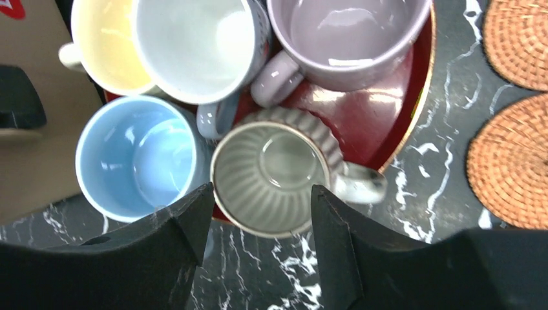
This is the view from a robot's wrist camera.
Facing the lens head-on, would the orange woven coaster @ (506,163) be off to your left or right? Return JSON.
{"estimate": "left"}
To centre the red tray @ (369,115) in the photo, should the red tray @ (369,115) be slid left or right, as seen from the camera? Return JSON.
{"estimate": "left"}
